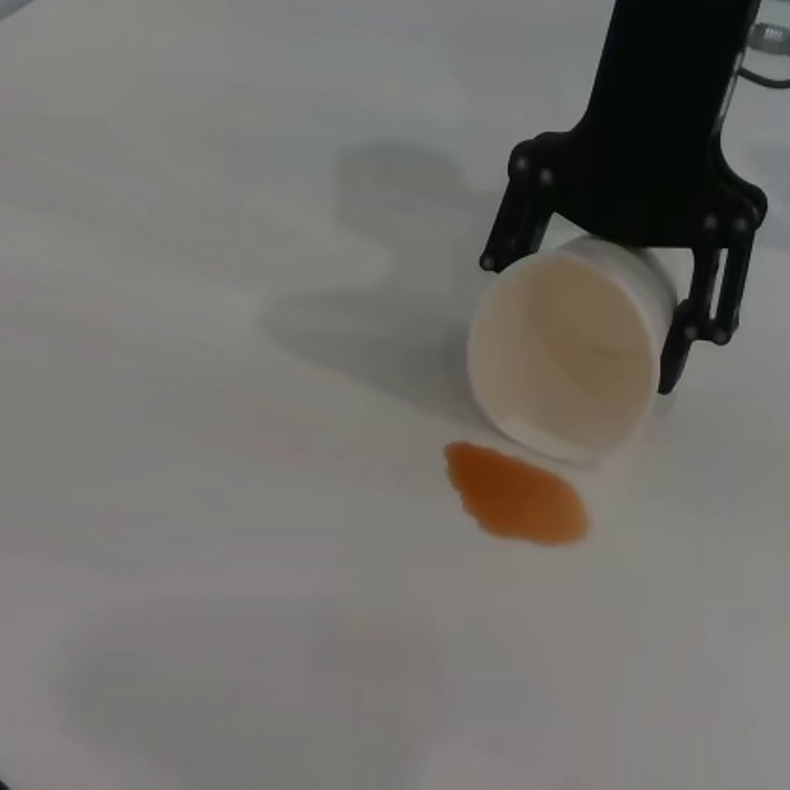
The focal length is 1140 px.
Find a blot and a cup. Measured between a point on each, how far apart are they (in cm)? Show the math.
Blot: at (520, 499), depth ~ 39.2 cm
Cup: at (568, 328), depth ~ 40.3 cm
Gap across the image ~ 6.2 cm
Depth gap = 40.3 - 39.2 = 1.1 cm
Distance = sqrt(gap across the image**2 + depth gap**2) = sqrt(6.2**2 + 1.1**2) = 6.3 cm
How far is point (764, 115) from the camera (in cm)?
67.8
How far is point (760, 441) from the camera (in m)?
0.43
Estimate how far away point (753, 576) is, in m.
0.38
